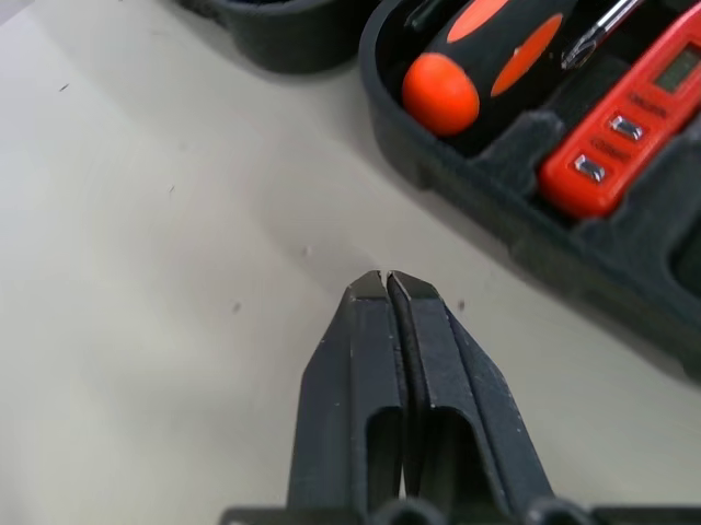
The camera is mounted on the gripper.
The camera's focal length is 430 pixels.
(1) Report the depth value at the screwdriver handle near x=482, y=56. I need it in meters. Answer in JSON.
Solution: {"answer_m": 0.110}
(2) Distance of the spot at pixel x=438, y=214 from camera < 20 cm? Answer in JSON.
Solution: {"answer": true}
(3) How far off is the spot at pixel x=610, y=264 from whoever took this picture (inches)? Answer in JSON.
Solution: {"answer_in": 3.4}
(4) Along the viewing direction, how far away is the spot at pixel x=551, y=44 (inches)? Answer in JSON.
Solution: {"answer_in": 4.6}
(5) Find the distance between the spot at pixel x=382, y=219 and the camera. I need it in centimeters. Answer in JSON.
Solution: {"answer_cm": 12.0}
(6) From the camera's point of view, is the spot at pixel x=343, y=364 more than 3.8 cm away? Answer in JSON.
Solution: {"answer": true}
